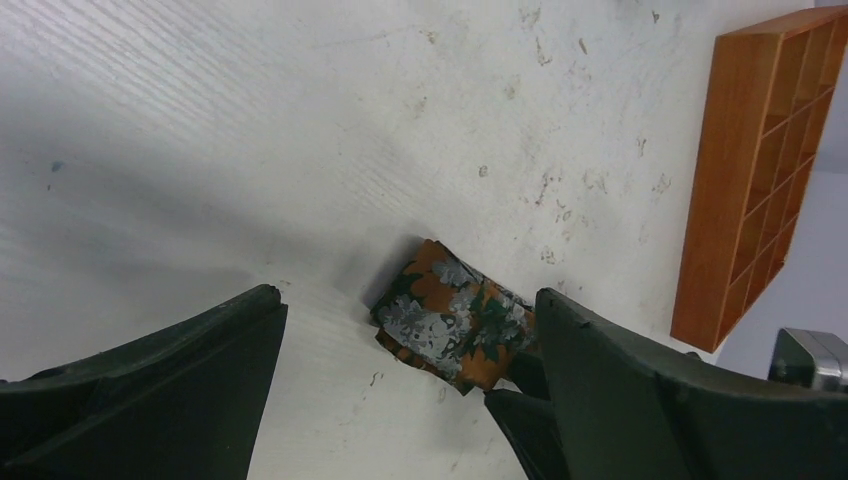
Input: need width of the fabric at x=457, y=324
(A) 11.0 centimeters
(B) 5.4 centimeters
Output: (B)
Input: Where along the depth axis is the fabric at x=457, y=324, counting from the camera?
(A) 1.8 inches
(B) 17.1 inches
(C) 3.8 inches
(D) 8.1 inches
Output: (D)
